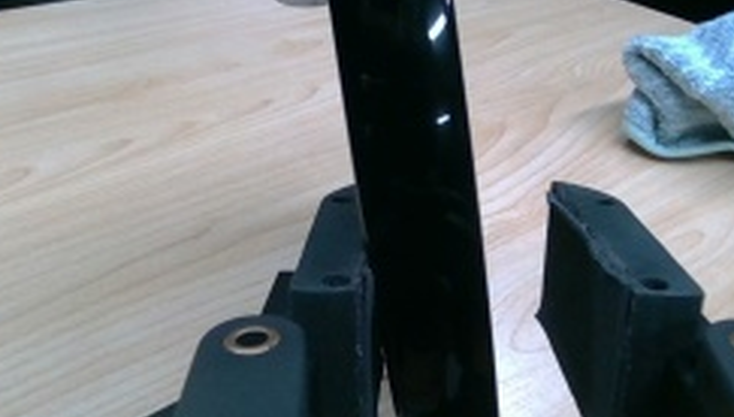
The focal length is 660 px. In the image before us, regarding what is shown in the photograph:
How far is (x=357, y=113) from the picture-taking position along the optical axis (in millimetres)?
80

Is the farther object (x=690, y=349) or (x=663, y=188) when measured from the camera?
(x=663, y=188)

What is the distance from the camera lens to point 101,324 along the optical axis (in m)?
0.243

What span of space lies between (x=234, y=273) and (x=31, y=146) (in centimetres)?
14.8

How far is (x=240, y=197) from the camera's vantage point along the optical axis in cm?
31.1

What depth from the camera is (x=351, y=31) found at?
0.254 ft

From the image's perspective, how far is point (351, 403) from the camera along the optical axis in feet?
0.259

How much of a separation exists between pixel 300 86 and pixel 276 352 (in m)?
0.355

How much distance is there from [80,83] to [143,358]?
0.233m

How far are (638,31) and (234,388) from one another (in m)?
0.538

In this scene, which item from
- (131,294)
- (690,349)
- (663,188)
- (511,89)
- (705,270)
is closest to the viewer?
(690,349)

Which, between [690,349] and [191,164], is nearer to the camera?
[690,349]

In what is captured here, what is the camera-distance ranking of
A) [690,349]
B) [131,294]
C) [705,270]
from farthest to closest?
[705,270] → [131,294] → [690,349]

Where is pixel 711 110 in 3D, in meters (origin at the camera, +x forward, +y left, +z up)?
(0.344, -0.187, 0.053)

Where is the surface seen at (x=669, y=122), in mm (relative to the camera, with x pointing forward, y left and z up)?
(354, -168, 48)

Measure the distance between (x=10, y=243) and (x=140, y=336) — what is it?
3.28 inches

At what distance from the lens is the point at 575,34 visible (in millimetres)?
509

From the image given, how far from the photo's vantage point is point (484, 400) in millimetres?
88

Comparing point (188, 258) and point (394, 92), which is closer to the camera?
point (394, 92)

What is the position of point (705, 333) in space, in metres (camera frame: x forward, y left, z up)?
(0.070, -0.037, -0.014)

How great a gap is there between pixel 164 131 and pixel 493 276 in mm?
197

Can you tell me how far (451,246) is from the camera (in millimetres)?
83

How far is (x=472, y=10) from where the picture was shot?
1.780 ft
